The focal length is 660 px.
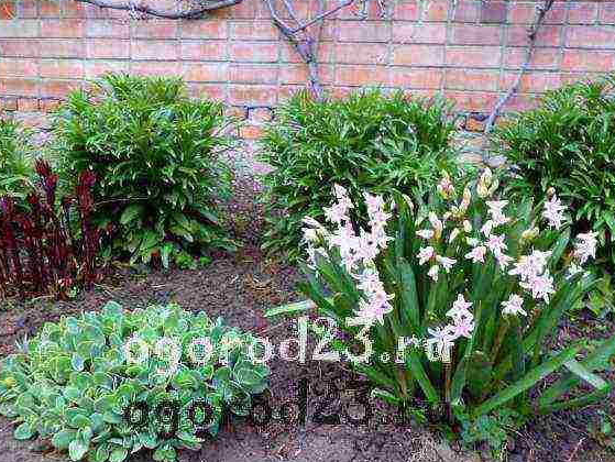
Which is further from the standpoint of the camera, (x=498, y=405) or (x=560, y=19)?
(x=560, y=19)

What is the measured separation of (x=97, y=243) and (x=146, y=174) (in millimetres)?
395

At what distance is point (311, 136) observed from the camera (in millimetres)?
3078

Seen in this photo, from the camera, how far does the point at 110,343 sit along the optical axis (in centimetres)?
218

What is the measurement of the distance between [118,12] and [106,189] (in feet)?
5.31

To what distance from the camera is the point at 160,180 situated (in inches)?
122

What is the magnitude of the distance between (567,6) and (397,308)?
8.31 feet

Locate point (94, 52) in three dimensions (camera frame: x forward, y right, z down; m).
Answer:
(4.30, -1.38, -1.16)

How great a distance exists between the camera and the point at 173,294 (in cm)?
297

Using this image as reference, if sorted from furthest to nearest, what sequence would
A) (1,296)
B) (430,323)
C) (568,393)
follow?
(1,296), (568,393), (430,323)

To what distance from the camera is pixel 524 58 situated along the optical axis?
12.5 feet

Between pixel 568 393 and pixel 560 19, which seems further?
pixel 560 19

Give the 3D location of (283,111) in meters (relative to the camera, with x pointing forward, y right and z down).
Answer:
(3.38, -0.12, -0.61)

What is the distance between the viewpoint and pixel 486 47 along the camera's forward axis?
3830 millimetres

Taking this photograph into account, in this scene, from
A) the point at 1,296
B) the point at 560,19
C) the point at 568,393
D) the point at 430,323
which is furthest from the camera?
the point at 560,19

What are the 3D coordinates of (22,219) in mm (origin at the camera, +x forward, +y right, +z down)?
(2750, -1181, -48)

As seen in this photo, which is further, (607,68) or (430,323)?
(607,68)

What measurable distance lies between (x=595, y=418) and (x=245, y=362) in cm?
115

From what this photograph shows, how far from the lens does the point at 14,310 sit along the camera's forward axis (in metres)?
2.77

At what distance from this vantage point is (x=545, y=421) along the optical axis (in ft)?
6.92

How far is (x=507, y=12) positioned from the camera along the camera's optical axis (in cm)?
376

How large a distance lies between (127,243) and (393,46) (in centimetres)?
194

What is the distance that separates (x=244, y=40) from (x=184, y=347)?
254 cm
